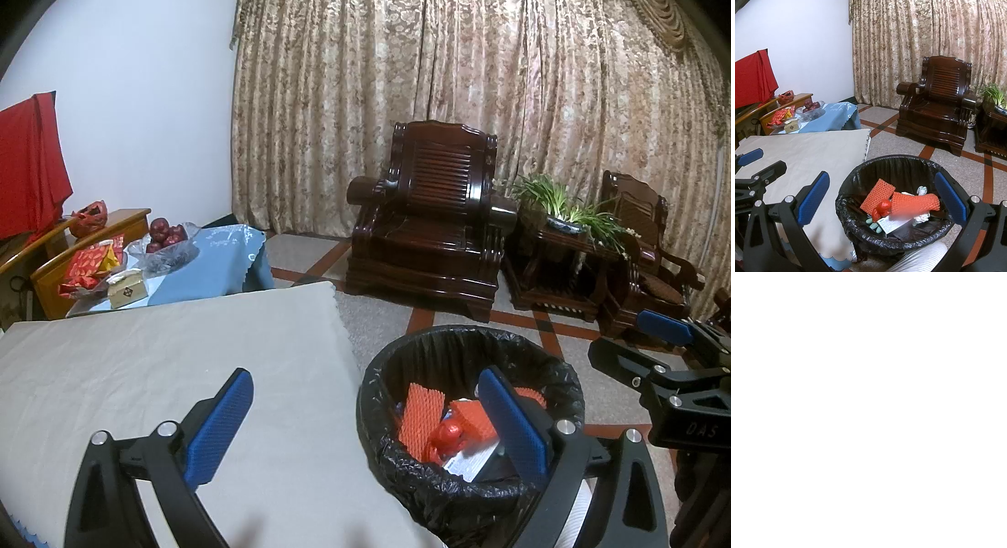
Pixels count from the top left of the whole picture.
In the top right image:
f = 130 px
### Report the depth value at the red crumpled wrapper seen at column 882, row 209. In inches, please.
13.1 inches

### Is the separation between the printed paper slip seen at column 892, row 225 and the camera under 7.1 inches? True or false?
false

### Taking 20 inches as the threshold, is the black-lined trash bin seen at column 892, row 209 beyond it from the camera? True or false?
false

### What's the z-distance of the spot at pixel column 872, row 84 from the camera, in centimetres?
231.7 centimetres

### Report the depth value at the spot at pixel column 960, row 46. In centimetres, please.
108.4 centimetres

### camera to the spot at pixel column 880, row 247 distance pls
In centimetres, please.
18.8 centimetres

